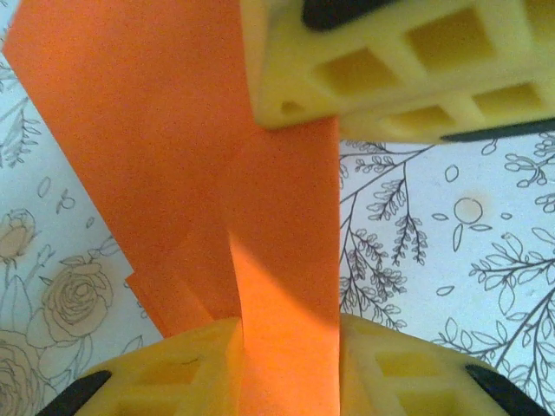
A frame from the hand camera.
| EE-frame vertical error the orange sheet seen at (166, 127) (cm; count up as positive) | +4.4 |
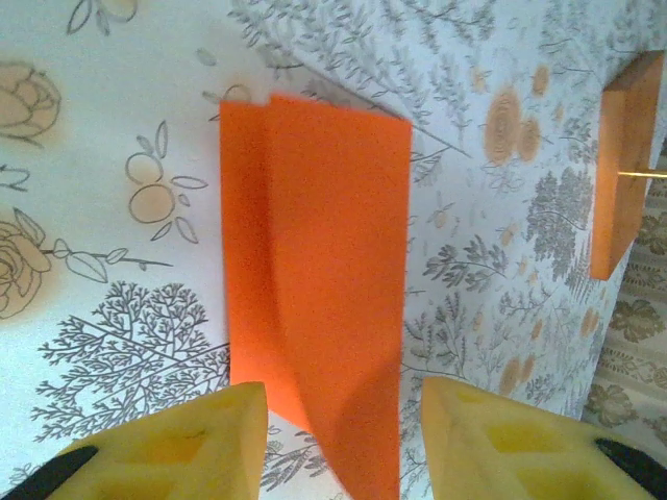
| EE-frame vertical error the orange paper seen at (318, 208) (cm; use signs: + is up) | +2.1 |
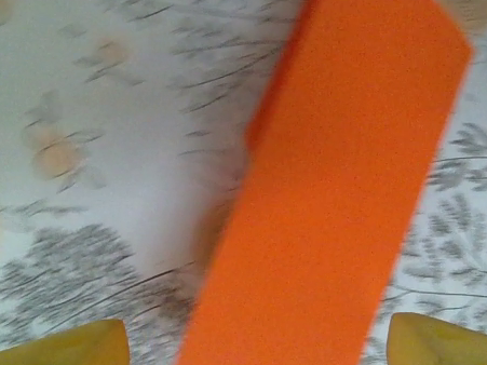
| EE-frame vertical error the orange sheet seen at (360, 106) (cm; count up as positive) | +2.5 |
